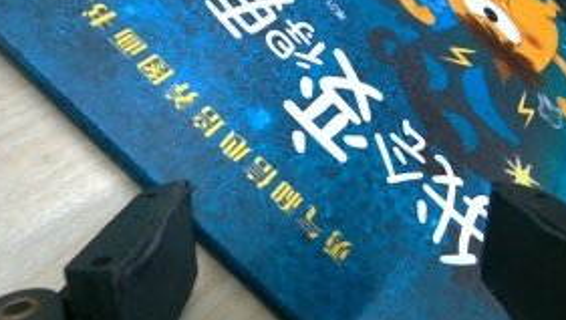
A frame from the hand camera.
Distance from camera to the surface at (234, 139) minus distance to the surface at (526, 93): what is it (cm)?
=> About -8.7 cm
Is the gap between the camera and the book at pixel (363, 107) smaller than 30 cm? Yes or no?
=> Yes
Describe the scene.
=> A blue picture book with large white and smaller yellow Chinese characters lies at an angle on a light wood-look surface. Part of an orange cartoon character and some yellow lightning bolts show at the upper right. Two black gripper fingers reach in from the lower left and right edges.
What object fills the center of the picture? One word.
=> Book
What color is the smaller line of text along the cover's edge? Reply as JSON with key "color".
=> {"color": "yellow"}
